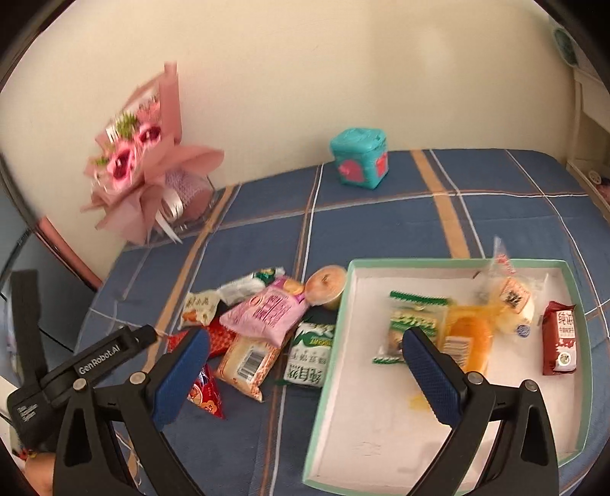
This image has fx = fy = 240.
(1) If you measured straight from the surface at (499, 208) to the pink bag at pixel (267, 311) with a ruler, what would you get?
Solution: It's about 36cm.
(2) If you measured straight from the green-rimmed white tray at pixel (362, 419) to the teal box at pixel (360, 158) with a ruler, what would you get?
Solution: It's about 34cm.
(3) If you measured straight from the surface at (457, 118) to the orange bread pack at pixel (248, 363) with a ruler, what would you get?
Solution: It's about 55cm.
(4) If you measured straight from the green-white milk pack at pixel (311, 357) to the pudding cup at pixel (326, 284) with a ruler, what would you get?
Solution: It's about 8cm.
